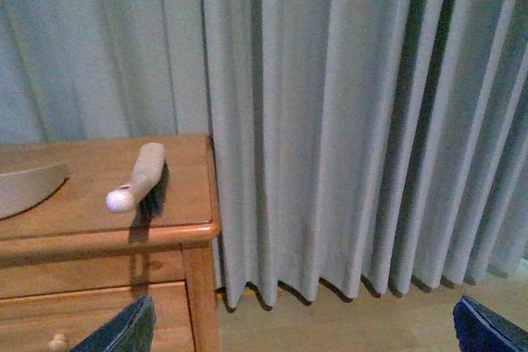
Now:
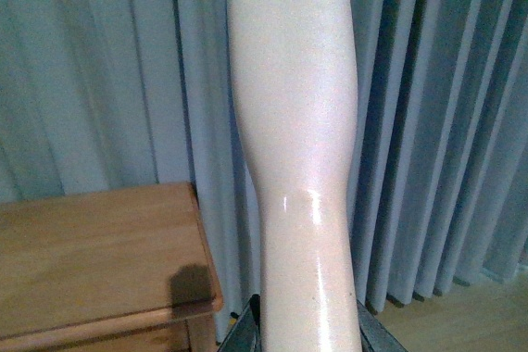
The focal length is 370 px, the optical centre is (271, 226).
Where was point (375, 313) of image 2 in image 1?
[398, 295]
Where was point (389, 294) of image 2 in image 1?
[415, 276]
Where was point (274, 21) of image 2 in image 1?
out of view
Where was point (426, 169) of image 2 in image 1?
[460, 137]
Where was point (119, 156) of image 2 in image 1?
[141, 105]
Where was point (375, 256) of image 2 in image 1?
[401, 232]
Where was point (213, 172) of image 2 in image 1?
[231, 123]
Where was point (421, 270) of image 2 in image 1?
[452, 253]
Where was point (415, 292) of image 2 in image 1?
[444, 276]
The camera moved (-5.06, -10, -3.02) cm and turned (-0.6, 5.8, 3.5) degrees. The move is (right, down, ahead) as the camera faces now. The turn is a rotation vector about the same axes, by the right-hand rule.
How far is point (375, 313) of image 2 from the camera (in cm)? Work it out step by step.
In image 1: (398, 295)
Lens distortion: small
With the camera's turn undone = (398, 295) rotated by (0.6, -5.8, -3.5) degrees = (361, 283)
Parallax in y = 283 − 313 = -30 px
Pixels from centre = 283 − 226 = 57 px
Depth = (focal length × move down − pixels from centre × move ahead) / parallax = (370 × (-10) − 57 × (-3.02)) / (-30) = (-3700 − (-172.14)) / (-30) = -3527.86 / (-30) = 117.6 cm
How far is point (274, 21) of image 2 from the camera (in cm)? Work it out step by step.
In image 1: out of view, so can't triangulate
Depth ≈ 9.8 cm
